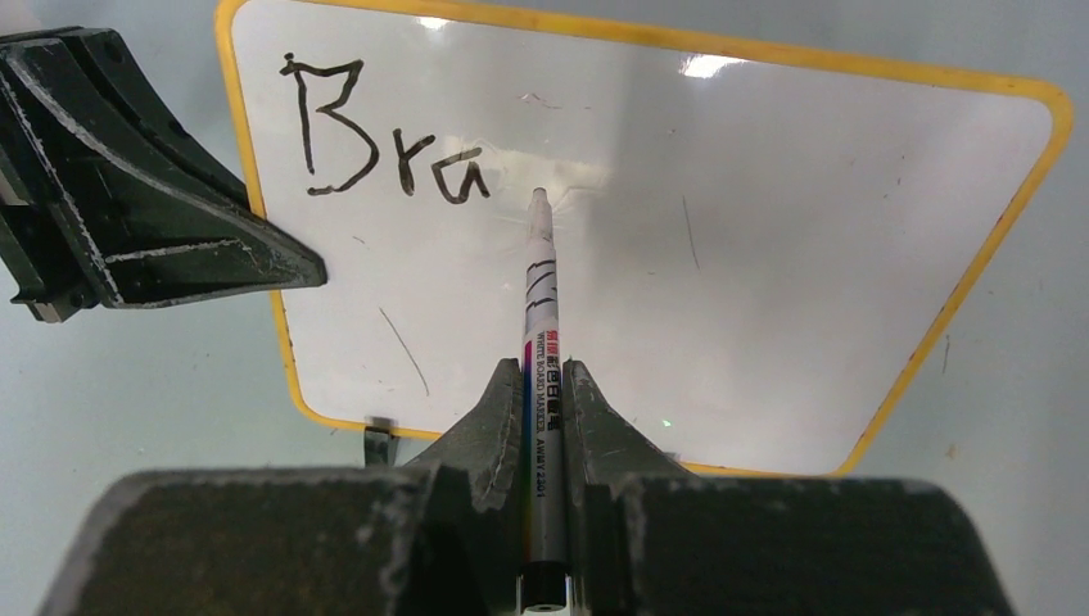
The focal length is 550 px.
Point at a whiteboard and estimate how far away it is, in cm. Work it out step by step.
Pixel: (787, 185)
Opposite edges: (251, 196), (970, 282)
Size in the image = √((970 - 251)² + (282 - 196)²) = 724 px
True size ≈ 28.0 cm
Distance = focal length × true size / size in the image = 550 × 28.0 / 724 = 21.3 cm
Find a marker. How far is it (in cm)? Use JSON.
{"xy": [542, 422], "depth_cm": 11.5}
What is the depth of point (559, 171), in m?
0.202
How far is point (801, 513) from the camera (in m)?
0.033
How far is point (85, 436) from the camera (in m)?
0.312
